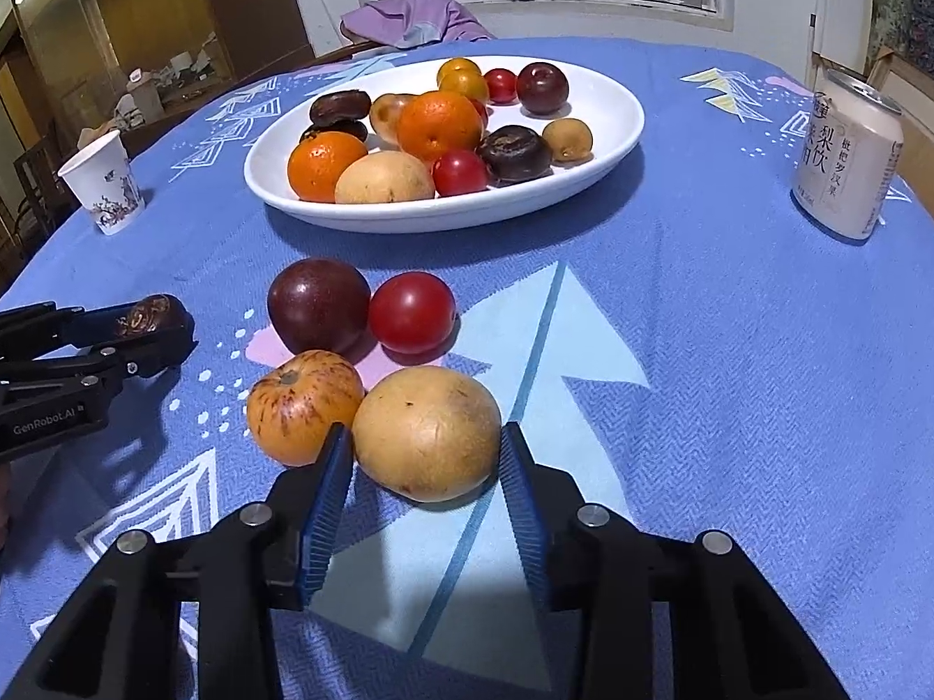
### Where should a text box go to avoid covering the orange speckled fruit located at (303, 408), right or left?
Right

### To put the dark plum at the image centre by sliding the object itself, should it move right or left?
Right

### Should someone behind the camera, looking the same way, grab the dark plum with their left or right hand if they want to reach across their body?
Right

